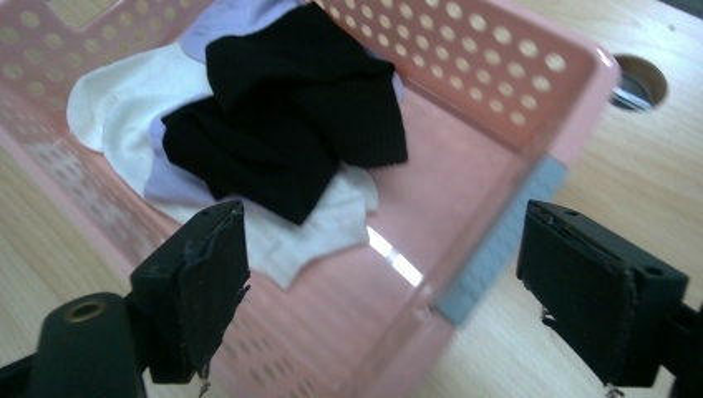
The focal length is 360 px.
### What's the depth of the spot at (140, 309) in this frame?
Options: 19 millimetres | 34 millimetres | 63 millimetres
63 millimetres

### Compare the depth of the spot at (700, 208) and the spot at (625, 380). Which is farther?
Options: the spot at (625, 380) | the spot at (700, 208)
the spot at (700, 208)

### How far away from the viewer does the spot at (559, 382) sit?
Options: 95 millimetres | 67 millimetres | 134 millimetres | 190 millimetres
190 millimetres

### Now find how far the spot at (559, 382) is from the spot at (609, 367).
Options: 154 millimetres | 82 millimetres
154 millimetres

